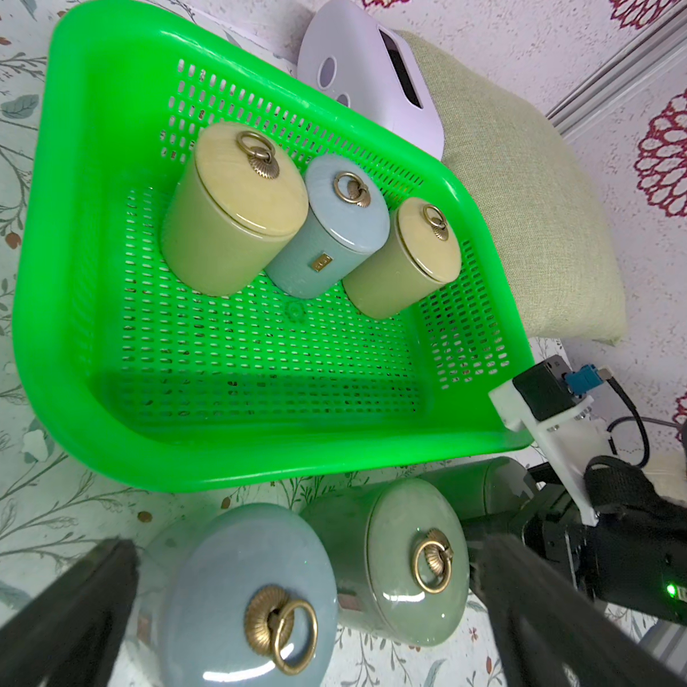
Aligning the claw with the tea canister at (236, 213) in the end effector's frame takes 4.7 cm to the left and 4.9 cm up.
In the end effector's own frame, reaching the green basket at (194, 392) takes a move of 8.3 cm to the left, 5.9 cm down and 15.4 cm forward.
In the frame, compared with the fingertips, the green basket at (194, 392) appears higher.
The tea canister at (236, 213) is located 18.0 cm from the end effector's fingertips.
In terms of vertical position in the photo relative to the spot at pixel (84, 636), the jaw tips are further up.
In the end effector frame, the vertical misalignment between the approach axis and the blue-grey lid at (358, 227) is 3.0 cm up.
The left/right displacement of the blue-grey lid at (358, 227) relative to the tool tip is 2.9 cm to the right.
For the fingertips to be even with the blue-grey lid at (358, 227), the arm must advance 22.0 cm.
